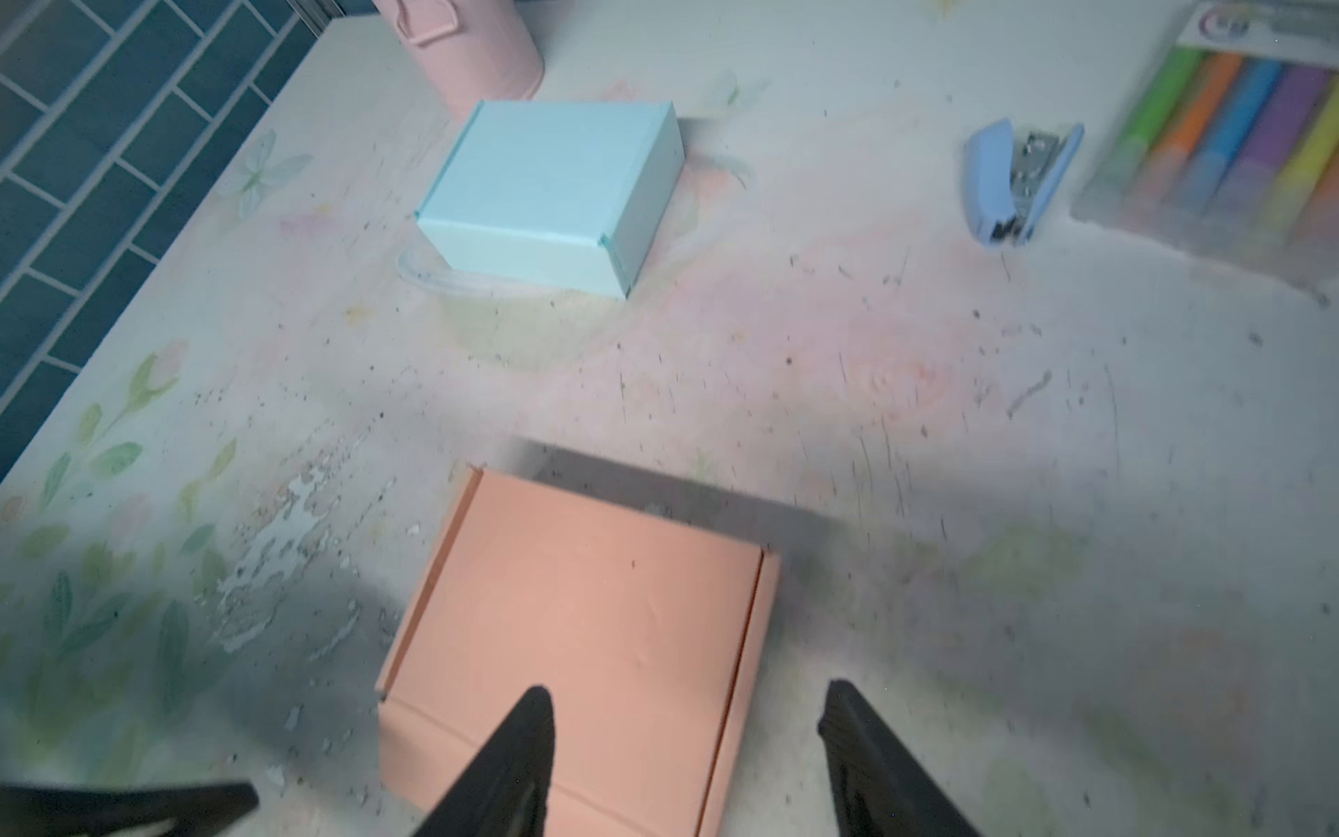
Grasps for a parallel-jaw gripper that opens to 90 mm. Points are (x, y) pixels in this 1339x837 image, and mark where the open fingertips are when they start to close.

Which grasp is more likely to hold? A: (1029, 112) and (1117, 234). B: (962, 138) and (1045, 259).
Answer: B

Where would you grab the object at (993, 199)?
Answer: [[937, 184], [1072, 213]]

